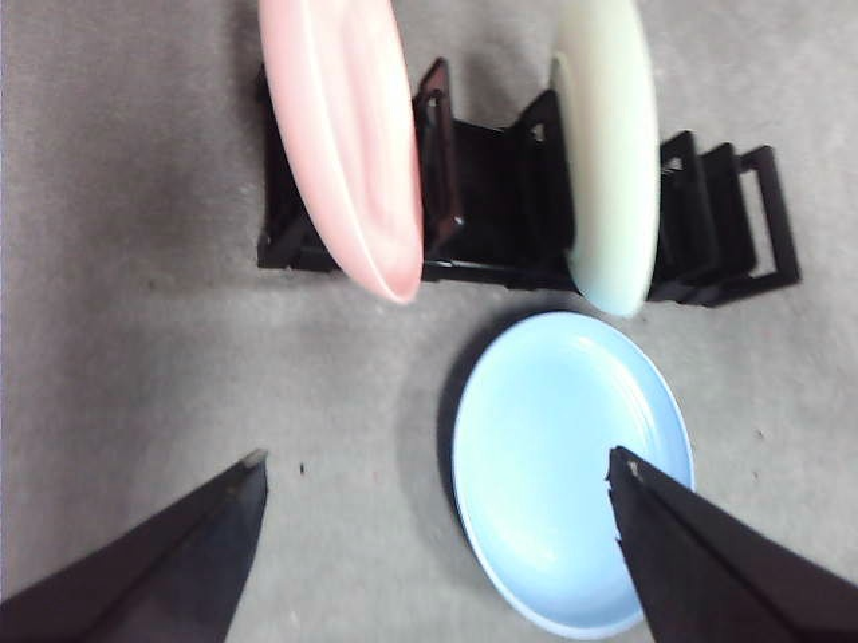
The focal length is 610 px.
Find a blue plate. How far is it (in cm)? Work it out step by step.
Location: (561, 391)
Edges: (513, 605), (618, 334)
Size in pixels = √((618 − 513)² + (605 − 334)²) = 291 px
True size ≈ 19.6 cm
Distance = focal length × true size ÷ size in pixels = 610 × 19.6 ÷ 291 = 41.1 cm
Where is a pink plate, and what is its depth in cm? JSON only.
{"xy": [370, 200], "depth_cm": 32.3}
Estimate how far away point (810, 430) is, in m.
0.559
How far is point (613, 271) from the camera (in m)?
0.324
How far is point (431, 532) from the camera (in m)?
0.359
